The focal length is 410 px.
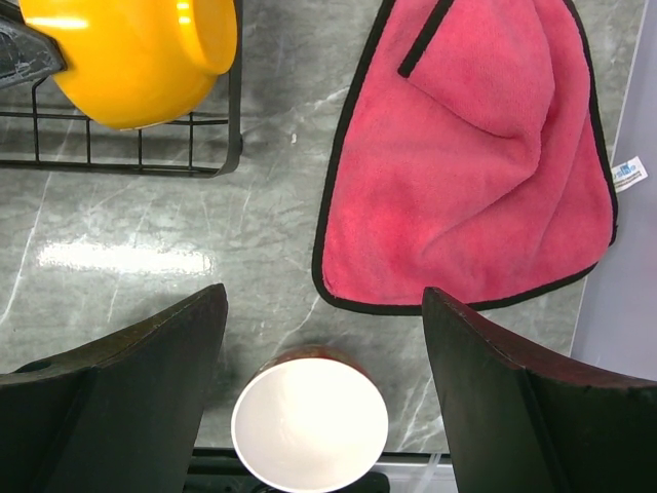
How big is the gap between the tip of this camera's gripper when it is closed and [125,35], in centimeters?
14.2

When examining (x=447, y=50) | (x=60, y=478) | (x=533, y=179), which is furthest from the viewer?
(x=533, y=179)

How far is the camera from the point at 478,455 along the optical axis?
0.089 m

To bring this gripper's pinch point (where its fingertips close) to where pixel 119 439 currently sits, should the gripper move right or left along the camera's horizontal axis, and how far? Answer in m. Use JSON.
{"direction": "left", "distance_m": 0.037}

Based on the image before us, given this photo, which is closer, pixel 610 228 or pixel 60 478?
pixel 60 478

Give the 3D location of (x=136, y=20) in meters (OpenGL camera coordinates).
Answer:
(-0.087, 0.097, -0.173)

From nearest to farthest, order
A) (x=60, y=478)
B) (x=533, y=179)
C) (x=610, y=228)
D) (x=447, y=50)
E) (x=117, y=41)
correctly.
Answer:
1. (x=60, y=478)
2. (x=117, y=41)
3. (x=447, y=50)
4. (x=533, y=179)
5. (x=610, y=228)

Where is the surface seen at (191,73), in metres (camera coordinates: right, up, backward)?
(-0.073, 0.086, -0.202)

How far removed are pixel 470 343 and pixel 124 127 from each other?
21.3cm

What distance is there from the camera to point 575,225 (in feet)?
1.088

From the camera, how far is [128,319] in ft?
1.106

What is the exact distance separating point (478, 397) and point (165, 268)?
29.5 cm

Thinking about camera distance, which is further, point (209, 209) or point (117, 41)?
point (209, 209)

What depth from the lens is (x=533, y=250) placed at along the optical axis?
32.3cm

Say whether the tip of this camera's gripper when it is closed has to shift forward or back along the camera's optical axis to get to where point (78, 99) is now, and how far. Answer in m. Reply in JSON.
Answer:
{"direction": "forward", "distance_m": 0.044}

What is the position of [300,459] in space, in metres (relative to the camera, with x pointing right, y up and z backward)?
(-0.030, -0.177, -0.330)

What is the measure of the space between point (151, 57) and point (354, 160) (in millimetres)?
155

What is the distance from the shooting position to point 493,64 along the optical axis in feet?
0.902

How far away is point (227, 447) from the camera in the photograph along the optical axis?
369 millimetres

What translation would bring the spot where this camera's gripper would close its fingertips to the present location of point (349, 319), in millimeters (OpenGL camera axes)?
(17, -46, -198)

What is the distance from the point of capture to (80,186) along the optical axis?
0.311 metres

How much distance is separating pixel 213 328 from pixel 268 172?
0.202 metres

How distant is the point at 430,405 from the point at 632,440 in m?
0.350

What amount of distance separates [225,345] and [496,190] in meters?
0.252

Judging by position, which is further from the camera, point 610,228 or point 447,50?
point 610,228

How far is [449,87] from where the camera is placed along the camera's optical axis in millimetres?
285

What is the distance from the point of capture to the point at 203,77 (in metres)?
0.210
